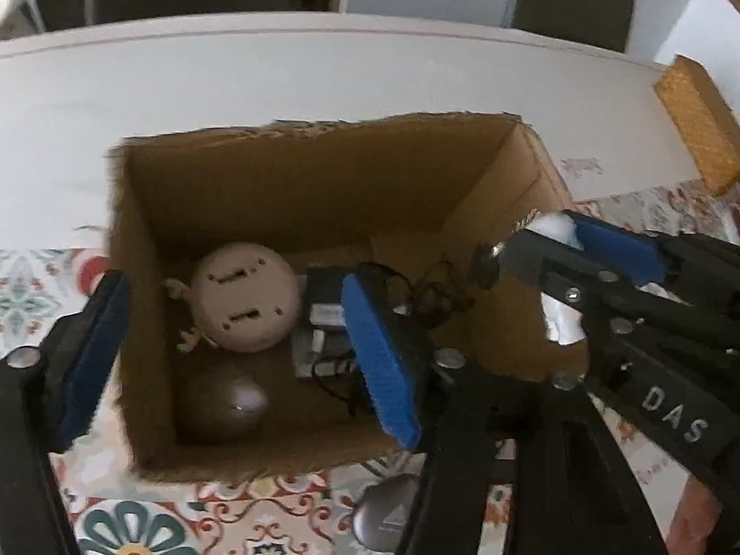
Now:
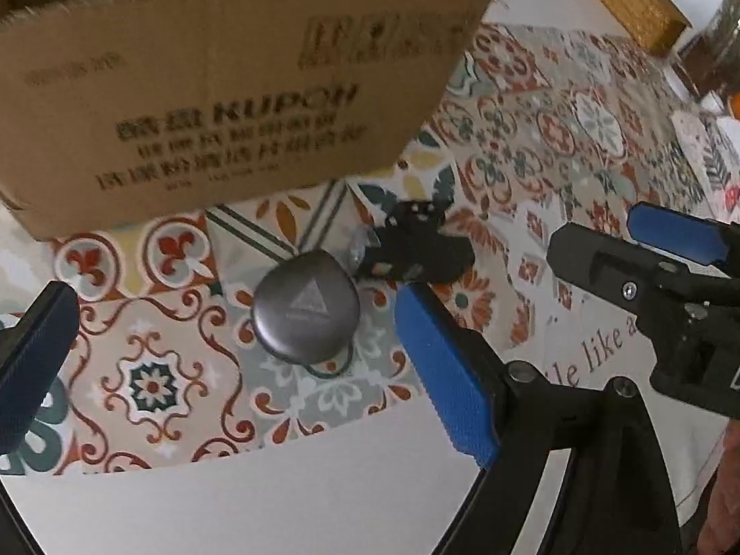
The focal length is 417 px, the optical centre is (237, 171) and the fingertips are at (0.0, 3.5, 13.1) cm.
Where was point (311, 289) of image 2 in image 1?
[399, 510]
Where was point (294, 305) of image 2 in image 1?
[385, 521]
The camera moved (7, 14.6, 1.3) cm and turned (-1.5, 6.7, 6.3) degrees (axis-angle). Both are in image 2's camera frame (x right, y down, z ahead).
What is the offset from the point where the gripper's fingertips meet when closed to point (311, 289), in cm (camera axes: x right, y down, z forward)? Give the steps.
In image 1: (399, 510)
Lens distortion: too large to triangulate
Depth by eye ≈ 19.1 cm
Right of the camera ≈ 3.5 cm
Down from the camera ≈ 5.6 cm
From the fingertips = (right, down, depth) - fingertips = (3.5, 5.6, 19.1) - (0.0, 3.5, 13.1) = (3.5, 2.1, 6.0) cm
Between the fingers? no
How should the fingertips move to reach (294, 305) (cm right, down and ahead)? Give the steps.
In image 1: (385, 521)
Lens distortion: too large to triangulate
Depth by eye ≈ 18.7 cm
Right of the camera ≈ 2.7 cm
Down from the camera ≈ 6.3 cm
From the fingertips = (right, down, depth) - fingertips = (2.7, 6.3, 18.7) - (0.0, 3.5, 13.1) = (2.7, 2.8, 5.6) cm
Between the fingers? no
